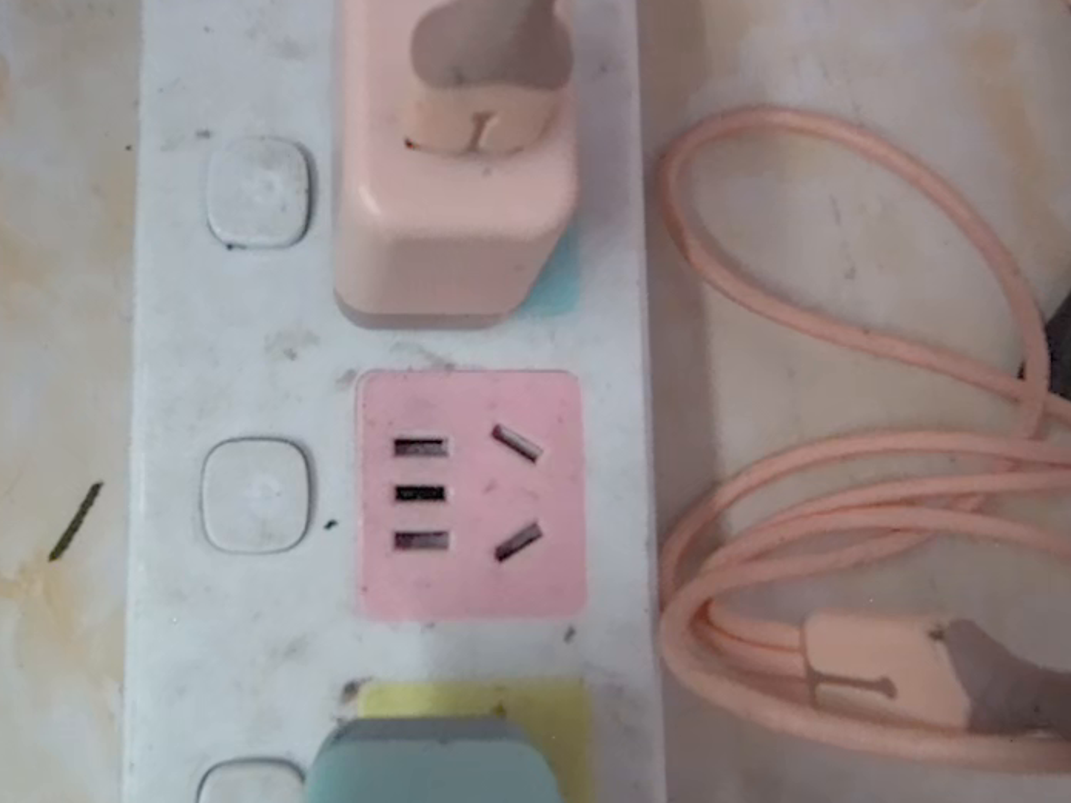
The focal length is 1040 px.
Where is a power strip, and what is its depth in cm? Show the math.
Position in the image: (506, 580)
Opposite edges: (132, 456), (651, 470)
Span in pixels = √((651 - 132)² + (470 - 456)²) = 519 px
Real span ≈ 7.6 cm
Depth = focal length × real span / span in pixels = 1040 × 7.6 / 519 = 15.2 cm
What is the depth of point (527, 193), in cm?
11.1
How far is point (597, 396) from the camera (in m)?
0.157
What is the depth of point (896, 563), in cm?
19.0
